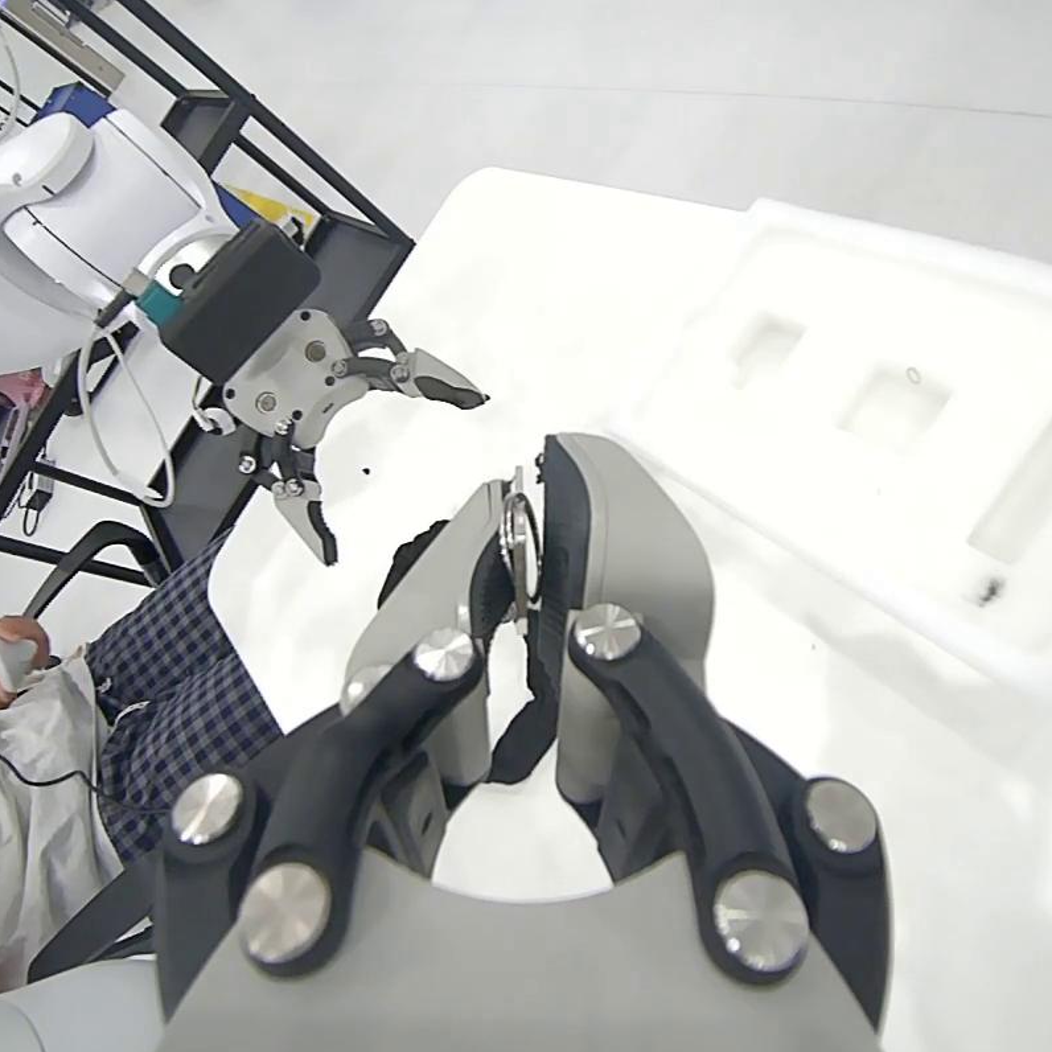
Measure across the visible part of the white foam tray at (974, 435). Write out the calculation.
True size ~ 21.0 cm
Edge pixels: (831, 573), (1028, 260)
Apparent size = sqrt((1028 - 831)**2 + (573 - 260)**2) = 370 px
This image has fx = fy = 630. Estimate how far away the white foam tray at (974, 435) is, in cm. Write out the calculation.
Distance = focal length * true size / apparent size = 630 * 21.0 / 370 = 35.8 cm
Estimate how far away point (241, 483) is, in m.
1.15
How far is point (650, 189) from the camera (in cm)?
141.2
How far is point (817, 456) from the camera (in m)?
0.38
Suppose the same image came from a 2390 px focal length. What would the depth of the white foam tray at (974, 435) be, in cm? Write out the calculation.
Distance = focal length * true size / apparent size = 2390 * 21.0 / 370 = 135.6 cm
